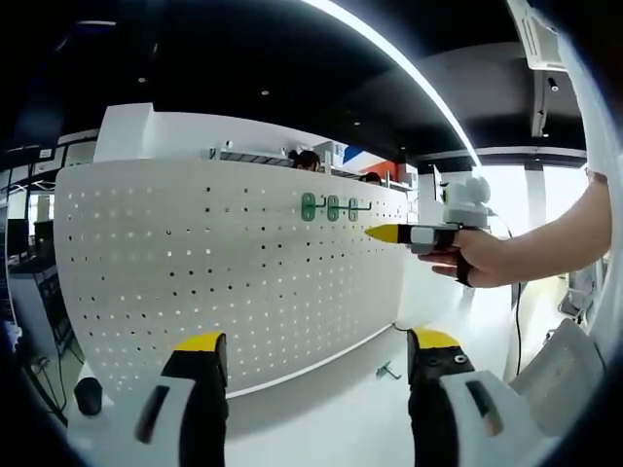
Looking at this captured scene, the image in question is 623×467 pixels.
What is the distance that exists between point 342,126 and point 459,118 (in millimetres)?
2234

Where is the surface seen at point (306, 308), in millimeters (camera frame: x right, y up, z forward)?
(-15, -120, 334)

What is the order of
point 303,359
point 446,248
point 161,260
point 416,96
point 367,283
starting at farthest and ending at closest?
point 416,96 > point 367,283 > point 303,359 > point 446,248 > point 161,260

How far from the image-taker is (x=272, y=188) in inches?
11.01

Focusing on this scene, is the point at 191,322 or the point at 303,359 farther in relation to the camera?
the point at 303,359

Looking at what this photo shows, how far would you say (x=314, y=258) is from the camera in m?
0.34

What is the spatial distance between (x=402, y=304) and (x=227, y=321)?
61.8cm

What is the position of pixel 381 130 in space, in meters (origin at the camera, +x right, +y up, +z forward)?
(1.214, 1.961, 3.268)

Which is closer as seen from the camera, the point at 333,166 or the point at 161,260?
the point at 161,260

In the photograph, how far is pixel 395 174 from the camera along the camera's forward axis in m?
4.49

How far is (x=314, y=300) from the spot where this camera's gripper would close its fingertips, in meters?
0.23

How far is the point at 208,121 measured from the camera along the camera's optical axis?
2.24m

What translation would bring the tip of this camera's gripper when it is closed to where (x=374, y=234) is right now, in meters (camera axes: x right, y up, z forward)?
(0.084, 0.055, 0.151)

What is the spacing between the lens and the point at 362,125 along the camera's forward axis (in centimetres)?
313.8

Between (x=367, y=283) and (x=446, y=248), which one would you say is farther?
(x=367, y=283)

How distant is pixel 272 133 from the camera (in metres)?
2.82

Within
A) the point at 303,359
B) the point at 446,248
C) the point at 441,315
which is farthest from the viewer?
the point at 441,315

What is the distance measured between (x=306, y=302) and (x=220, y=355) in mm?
258

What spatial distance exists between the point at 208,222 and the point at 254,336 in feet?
0.59

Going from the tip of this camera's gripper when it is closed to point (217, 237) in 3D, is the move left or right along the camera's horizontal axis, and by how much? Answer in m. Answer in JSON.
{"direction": "left", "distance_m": 0.120}

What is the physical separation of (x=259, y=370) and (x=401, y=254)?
43.5cm

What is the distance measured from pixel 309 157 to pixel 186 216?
58.73 inches

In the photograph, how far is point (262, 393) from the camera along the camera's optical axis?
0.904ft

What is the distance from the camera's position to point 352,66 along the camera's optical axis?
5.903ft

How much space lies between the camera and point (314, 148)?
307.7 cm

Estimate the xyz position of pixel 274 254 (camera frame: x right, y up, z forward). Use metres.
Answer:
(-0.058, -0.024, 0.291)

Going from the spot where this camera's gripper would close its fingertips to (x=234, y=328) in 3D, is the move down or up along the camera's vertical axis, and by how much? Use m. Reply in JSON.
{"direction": "down", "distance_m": 0.079}
